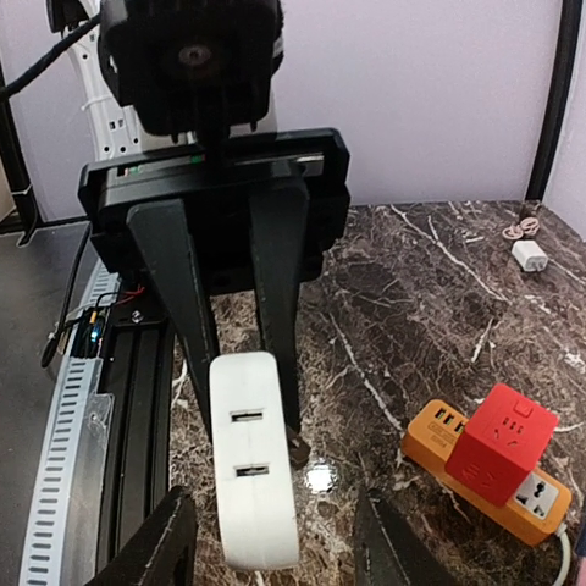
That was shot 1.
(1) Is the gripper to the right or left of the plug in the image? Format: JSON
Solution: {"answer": "left"}
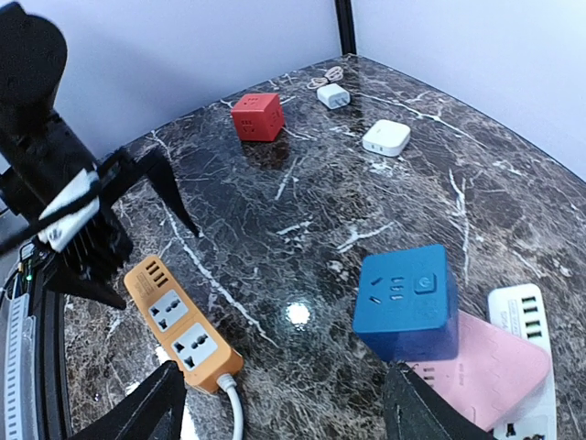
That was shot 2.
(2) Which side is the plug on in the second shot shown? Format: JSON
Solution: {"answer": "left"}
